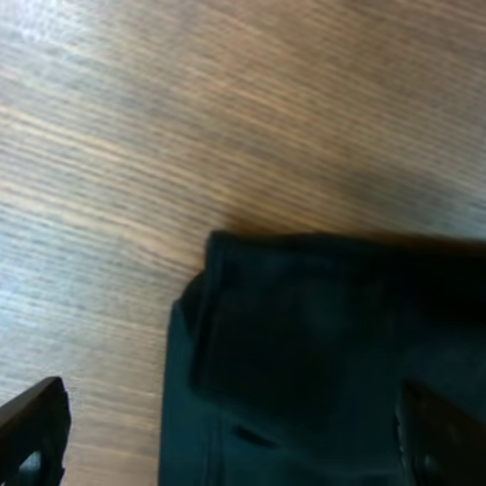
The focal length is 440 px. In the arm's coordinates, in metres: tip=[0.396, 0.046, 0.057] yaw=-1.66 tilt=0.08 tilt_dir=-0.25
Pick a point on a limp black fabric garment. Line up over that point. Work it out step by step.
Limp black fabric garment: at (320, 316)
Where the gripper would land: (231, 278)
Gap right in the image ≈ 0.031 m
Gap up in the image ≈ -0.014 m
Image right, in the arm's axes = (cos(yaw), sin(yaw)) = (cos(-1.66), sin(-1.66)) = (-0.089, -0.996)
Image up, in the arm's axes = (-sin(yaw), cos(yaw)) = (0.996, -0.089)
Move = gap right * image right + gap up * image up = 0.031 * (-0.089, -0.996) + (-0.014) * (0.996, -0.089) = (-0.017, -0.030) m
New position = tip + move = (0.396, 0.046) + (-0.017, -0.030) = (0.379, 0.016) m
Distance to move = sqrt((-0.017)^2 + (-0.030)^2) = 0.034 m
Lined up before the move (within 0.02 m)? 0.034 >= 0.02, so no
